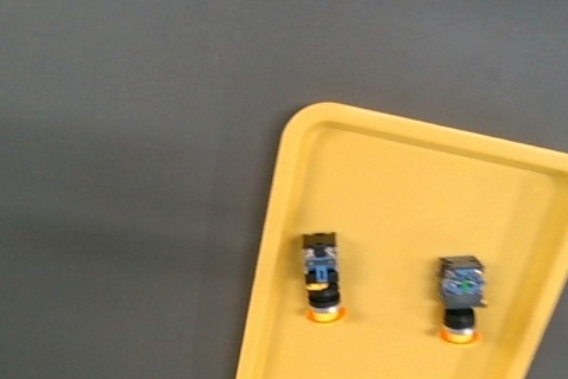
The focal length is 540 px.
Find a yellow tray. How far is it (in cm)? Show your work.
Location: (408, 192)
Opposite edges: (258, 262), (548, 320)
Size in the image = sqrt((548 - 258)**2 + (320 - 262)**2) = 296 px
Actual size ~ 26.3 cm
Distance from the camera = focal length * actual size / size in the image = 540 * 26.3 / 296 = 48.0 cm
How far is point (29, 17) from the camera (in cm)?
42.4
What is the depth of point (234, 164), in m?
0.464
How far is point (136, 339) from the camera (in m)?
0.530
